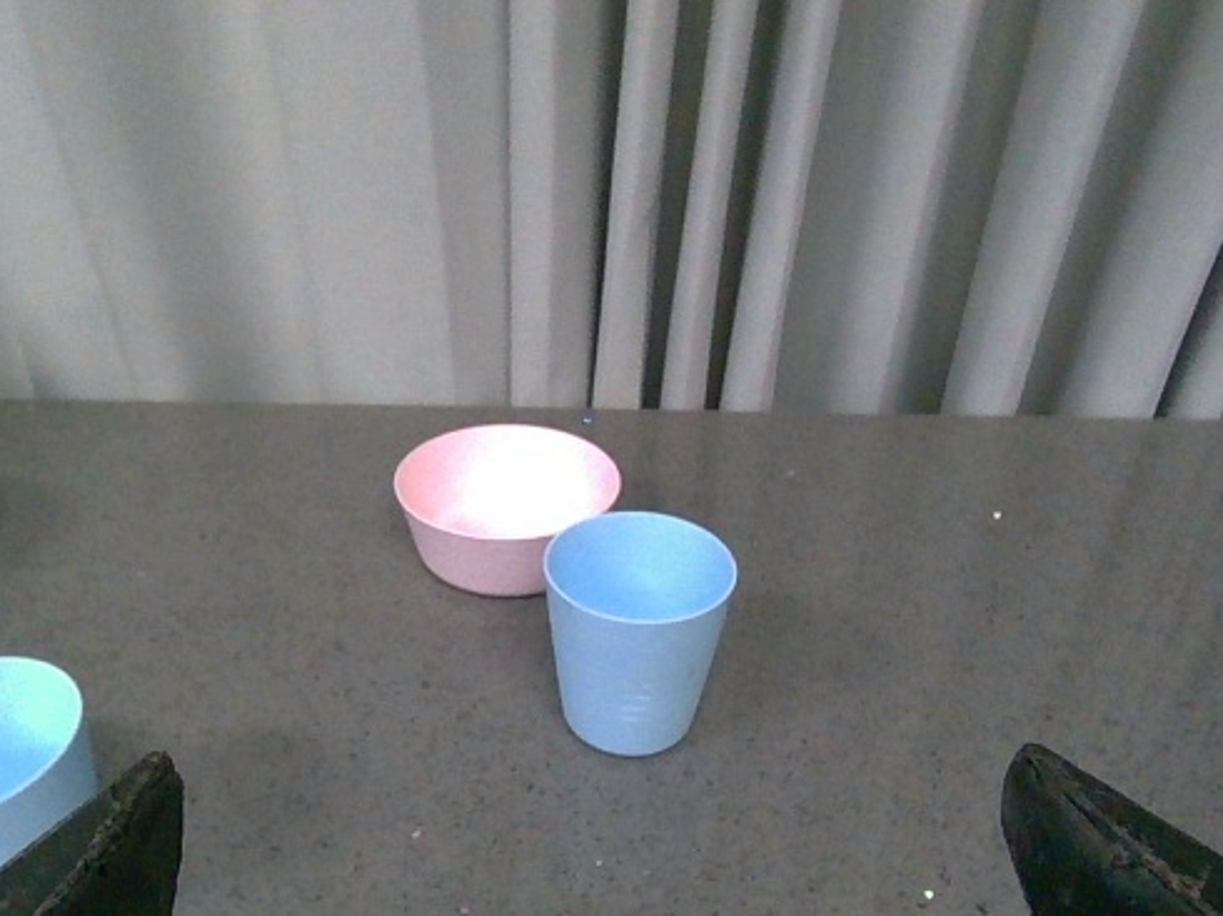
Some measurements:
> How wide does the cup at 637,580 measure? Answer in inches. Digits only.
2.5
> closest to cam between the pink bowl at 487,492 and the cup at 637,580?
cup
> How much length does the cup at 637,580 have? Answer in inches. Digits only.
4.0
